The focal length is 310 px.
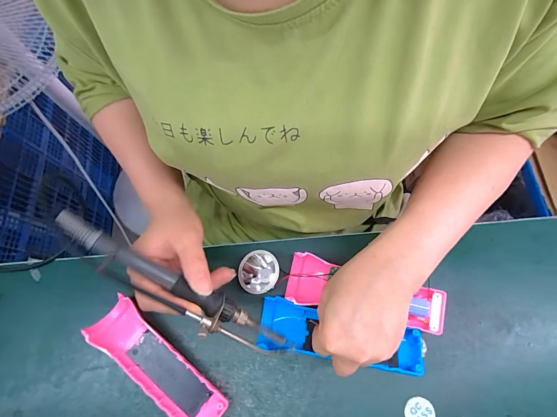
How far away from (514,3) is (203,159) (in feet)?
0.687

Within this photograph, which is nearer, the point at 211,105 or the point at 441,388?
the point at 211,105

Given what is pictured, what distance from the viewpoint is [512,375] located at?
0.999 ft

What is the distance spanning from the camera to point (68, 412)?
0.311 meters

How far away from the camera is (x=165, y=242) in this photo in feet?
0.846

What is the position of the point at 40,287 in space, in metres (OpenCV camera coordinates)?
(-0.273, 0.090, 0.358)

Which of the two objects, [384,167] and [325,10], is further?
[384,167]

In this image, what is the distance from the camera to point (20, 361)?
1.078ft

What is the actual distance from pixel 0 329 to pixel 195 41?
0.375 meters

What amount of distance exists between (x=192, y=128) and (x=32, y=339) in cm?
30.7

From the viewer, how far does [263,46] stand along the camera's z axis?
0.617ft

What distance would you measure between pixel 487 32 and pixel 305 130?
0.116 m

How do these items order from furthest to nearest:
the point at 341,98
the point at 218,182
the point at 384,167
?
the point at 218,182 → the point at 384,167 → the point at 341,98

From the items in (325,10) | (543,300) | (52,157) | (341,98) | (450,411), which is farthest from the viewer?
(52,157)

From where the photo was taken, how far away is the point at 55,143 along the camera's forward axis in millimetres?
886

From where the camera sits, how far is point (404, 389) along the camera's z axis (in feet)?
0.994

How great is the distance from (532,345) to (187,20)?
0.417 metres

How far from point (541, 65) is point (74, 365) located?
491 mm

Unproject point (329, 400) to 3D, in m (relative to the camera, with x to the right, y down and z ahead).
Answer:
(0.049, 0.185, 0.301)

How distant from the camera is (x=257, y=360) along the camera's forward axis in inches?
12.47

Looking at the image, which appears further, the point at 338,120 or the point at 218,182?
the point at 218,182

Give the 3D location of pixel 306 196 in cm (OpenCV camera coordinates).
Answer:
(2.4, -1.0, 26.5)

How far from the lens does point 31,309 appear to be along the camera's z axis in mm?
350
